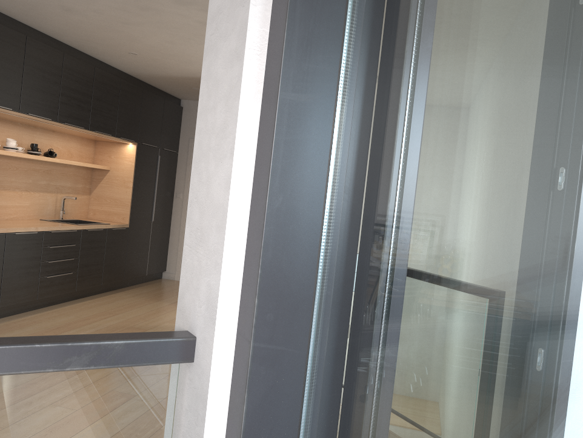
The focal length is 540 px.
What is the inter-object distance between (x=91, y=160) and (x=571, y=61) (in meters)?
7.00

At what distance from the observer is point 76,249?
5892mm

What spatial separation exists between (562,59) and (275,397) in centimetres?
71

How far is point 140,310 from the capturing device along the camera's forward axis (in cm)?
588

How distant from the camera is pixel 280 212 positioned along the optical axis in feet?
3.11

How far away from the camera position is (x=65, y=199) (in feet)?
21.5

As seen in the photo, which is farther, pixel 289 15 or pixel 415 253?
pixel 289 15

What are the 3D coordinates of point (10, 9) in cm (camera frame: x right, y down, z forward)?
(-233, -174, 445)

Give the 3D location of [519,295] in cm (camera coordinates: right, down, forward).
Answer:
(27, 9, 64)

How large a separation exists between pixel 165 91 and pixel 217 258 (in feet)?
22.8

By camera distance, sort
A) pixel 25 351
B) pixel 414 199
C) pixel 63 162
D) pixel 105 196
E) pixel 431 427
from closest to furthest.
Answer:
pixel 431 427
pixel 414 199
pixel 25 351
pixel 63 162
pixel 105 196

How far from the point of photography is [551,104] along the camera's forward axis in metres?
0.63

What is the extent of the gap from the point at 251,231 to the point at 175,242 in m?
7.30

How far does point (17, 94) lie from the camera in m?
4.79

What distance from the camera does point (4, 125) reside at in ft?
17.9

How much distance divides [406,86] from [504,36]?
6.9 inches

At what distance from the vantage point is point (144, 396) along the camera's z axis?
1013 mm

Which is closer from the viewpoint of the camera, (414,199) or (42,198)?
(414,199)

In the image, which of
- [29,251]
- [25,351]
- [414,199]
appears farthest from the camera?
[29,251]

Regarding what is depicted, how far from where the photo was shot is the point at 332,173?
0.98m

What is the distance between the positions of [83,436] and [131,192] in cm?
620

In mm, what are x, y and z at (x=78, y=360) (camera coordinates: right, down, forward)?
(-366, 243, 923)

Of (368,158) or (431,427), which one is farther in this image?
(368,158)
